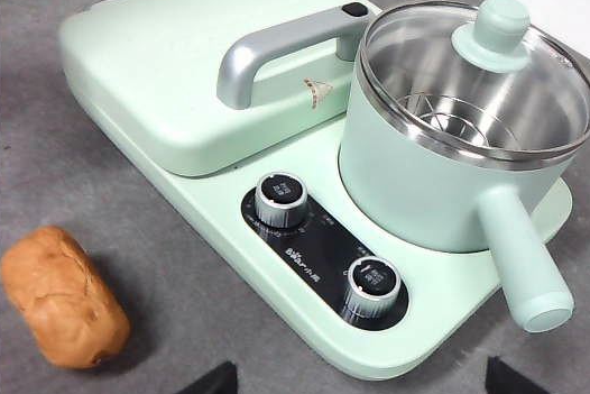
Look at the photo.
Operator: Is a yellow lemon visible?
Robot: no
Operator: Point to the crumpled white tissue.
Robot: no crumpled white tissue in this image
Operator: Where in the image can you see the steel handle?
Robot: (283, 49)
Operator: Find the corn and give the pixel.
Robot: not visible
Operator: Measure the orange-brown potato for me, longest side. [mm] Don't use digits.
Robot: ninety-one millimetres
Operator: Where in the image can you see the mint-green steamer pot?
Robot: (441, 182)
